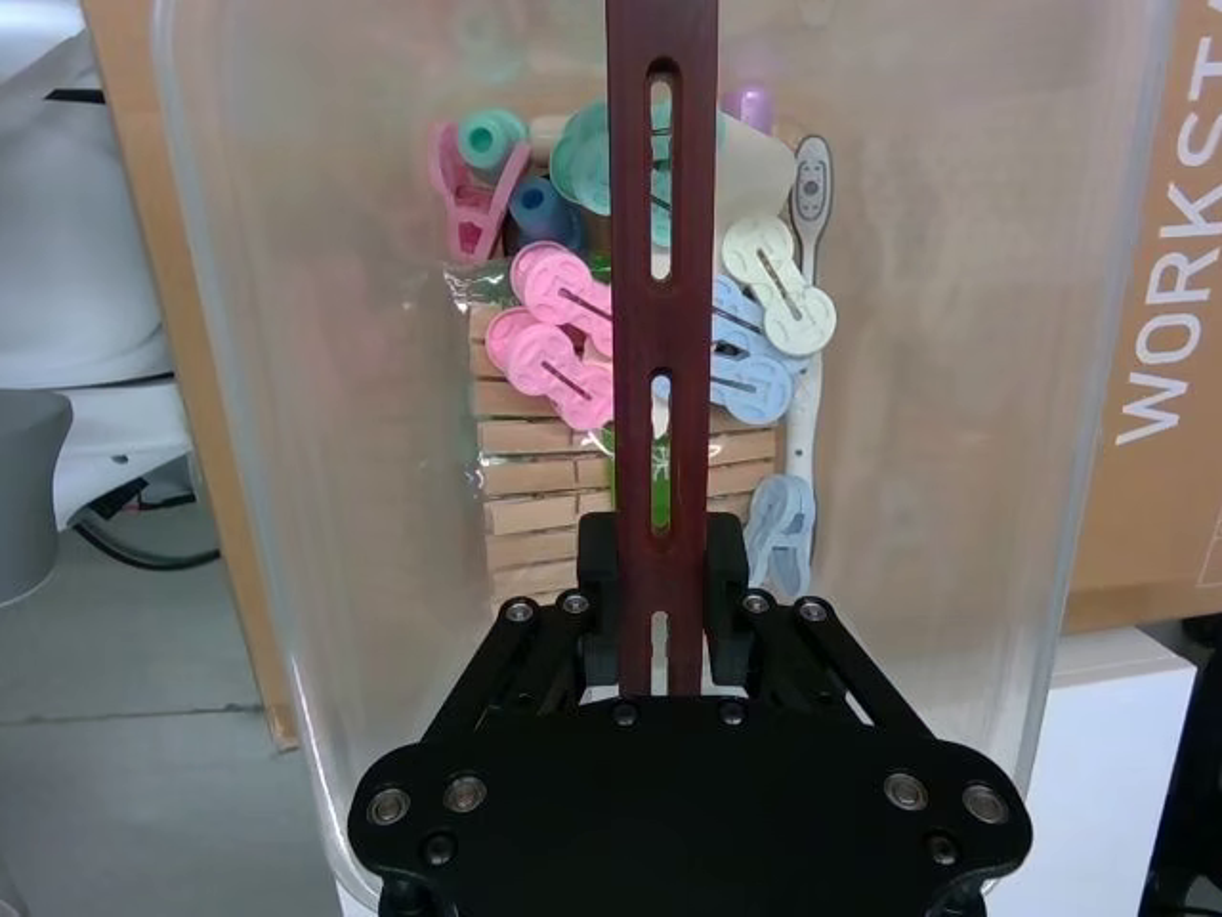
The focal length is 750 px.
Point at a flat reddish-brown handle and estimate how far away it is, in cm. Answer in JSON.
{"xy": [663, 289], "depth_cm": 14.8}
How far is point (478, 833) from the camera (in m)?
0.103
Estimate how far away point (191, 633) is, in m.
0.918
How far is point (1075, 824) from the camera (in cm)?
46.9
